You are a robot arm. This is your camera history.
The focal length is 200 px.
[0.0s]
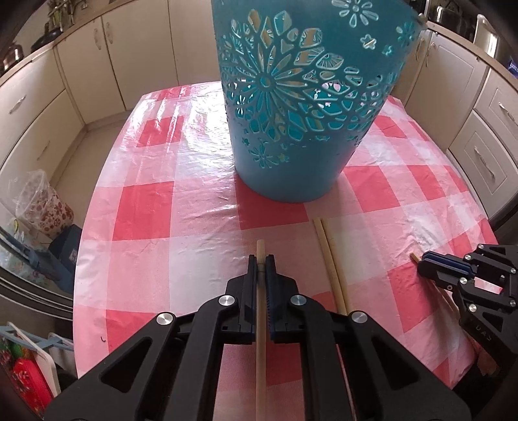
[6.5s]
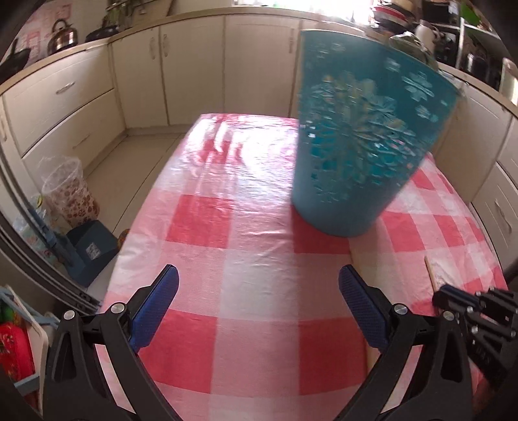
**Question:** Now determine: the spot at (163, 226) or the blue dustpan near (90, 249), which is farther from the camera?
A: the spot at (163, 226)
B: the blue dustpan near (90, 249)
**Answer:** B

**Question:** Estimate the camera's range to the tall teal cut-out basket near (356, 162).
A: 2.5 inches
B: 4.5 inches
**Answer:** B

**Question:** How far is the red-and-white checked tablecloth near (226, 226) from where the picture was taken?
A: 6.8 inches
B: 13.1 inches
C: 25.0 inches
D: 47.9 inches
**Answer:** A

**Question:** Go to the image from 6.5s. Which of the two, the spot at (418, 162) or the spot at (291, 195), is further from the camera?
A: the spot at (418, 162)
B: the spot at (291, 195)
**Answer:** B

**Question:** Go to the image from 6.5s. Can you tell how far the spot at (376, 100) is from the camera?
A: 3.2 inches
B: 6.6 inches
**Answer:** A

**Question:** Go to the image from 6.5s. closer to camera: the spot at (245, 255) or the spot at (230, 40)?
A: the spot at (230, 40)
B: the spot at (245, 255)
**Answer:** B

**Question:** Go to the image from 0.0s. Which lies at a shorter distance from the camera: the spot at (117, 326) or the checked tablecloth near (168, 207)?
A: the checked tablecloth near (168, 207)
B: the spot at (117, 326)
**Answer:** B

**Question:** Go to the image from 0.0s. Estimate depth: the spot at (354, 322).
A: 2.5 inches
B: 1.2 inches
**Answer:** A

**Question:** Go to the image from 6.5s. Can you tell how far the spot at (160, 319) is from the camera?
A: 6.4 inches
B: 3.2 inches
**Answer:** B

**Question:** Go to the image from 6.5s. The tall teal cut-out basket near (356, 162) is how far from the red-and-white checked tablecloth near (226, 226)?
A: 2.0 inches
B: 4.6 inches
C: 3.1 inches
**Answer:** B

